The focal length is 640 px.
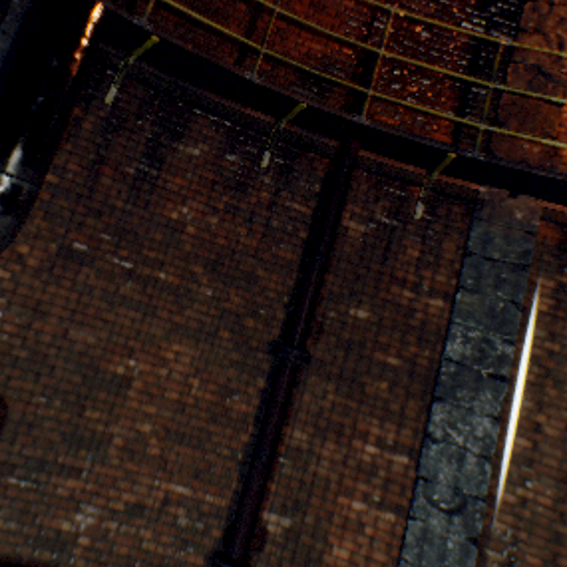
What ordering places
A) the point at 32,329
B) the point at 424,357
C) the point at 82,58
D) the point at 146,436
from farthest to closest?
the point at 424,357
the point at 146,436
the point at 32,329
the point at 82,58

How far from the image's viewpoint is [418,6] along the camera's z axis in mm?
7260

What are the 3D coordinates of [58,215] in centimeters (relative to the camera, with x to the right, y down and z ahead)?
(-226, -70, 627)

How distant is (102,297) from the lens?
6563 mm

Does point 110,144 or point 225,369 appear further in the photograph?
point 225,369

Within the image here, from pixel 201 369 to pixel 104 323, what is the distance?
113 cm

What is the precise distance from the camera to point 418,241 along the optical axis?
7.39 metres

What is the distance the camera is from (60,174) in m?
6.22

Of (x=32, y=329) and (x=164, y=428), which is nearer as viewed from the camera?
(x=32, y=329)

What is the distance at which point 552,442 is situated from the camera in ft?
23.3

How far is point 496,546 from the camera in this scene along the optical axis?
7.09 meters

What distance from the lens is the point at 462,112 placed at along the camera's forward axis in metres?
7.43

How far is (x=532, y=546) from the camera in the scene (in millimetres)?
7033

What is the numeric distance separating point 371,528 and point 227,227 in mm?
3353

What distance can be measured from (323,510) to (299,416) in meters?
0.91

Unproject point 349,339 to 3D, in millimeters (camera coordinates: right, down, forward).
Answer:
(696, 531, 7284)

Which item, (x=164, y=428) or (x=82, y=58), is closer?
(x=82, y=58)

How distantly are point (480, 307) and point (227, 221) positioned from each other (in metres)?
2.85

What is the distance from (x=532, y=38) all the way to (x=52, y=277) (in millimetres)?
5928

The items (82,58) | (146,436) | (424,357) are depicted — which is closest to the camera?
(82,58)

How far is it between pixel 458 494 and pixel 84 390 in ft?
12.5

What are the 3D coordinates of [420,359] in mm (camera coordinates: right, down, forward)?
(1458, 730, 7301)

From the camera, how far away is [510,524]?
709 centimetres
